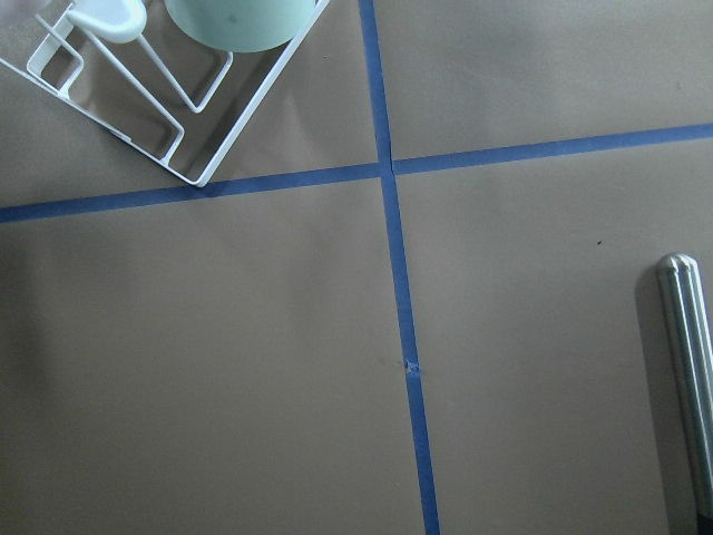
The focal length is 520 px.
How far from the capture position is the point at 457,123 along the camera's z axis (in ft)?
1.14

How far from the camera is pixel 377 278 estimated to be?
1.133ft

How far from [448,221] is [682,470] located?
0.23 meters

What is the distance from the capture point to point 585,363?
35.0cm

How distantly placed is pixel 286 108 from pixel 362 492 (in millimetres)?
260

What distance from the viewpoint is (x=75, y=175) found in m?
0.34

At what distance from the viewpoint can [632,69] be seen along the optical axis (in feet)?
1.15

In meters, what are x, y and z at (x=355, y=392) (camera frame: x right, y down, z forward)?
(-0.001, 0.081, 0.345)

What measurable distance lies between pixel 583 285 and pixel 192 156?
27.4 centimetres

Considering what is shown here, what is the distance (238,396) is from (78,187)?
0.17 metres

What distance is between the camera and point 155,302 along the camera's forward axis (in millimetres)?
340

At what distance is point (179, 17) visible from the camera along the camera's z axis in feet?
0.80

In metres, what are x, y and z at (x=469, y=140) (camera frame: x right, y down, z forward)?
(0.075, -0.087, 0.347)

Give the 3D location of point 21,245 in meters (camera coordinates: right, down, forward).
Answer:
(-0.218, -0.016, 0.337)

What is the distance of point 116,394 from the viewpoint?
33.9 centimetres

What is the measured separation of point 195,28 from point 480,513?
0.34 m

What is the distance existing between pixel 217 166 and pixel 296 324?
0.383 feet

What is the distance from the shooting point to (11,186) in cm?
33.6
